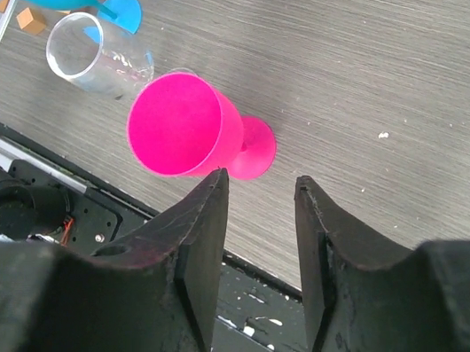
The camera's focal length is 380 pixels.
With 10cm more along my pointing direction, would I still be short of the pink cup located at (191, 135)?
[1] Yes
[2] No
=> [1]
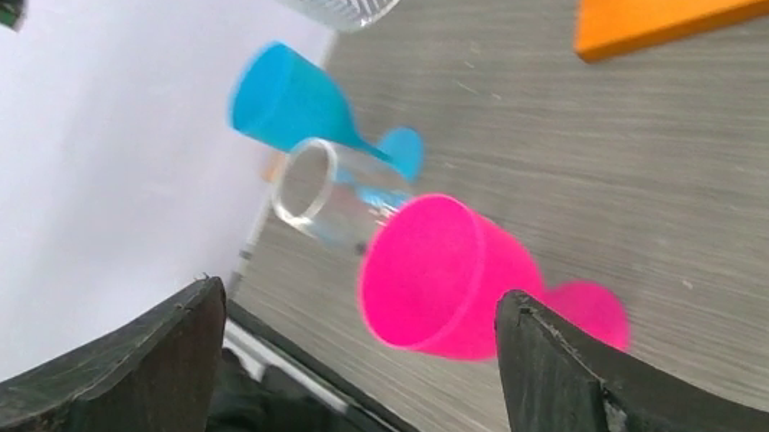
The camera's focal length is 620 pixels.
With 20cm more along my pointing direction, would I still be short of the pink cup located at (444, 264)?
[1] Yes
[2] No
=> [2]
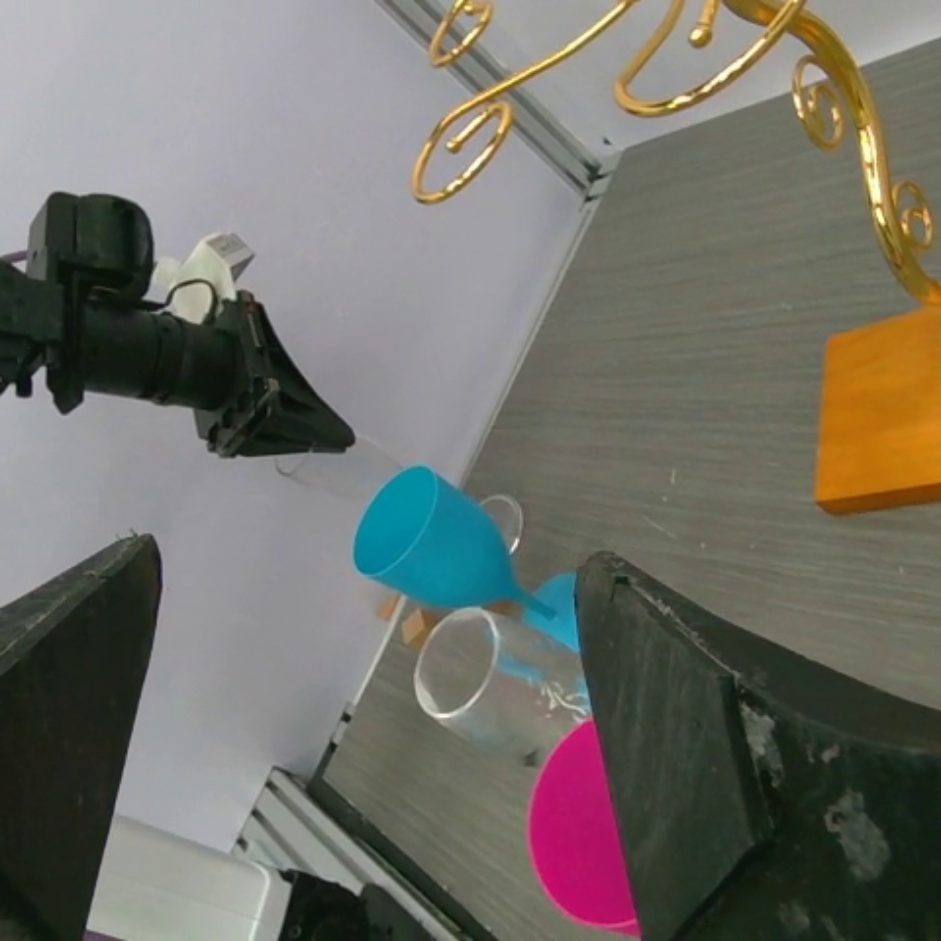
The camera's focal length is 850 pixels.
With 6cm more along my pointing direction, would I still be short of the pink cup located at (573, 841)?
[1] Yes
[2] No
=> [2]
